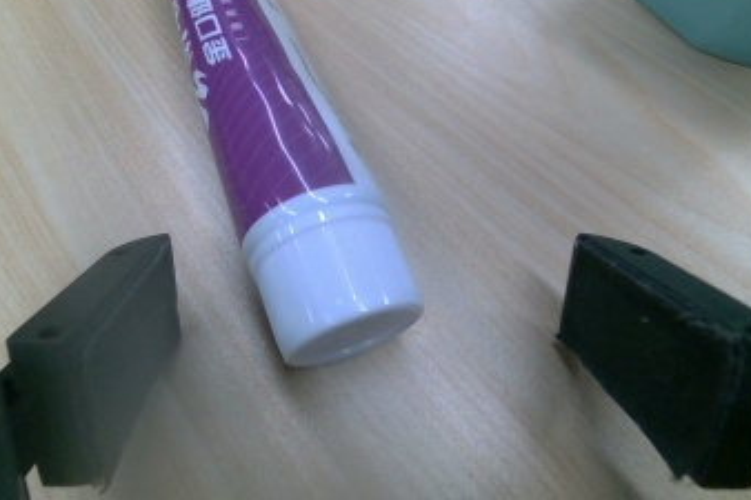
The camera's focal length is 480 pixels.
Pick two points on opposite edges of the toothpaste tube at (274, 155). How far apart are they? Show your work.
True size ≈ 2.4 cm
Opposite edges: (221, 176), (342, 130)
Size in the image = sqrt((342 - 221)^2 + (176 - 130)^2) = 129 px
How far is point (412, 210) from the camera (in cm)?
11.6
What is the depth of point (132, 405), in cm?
7.2
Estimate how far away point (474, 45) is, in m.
0.143
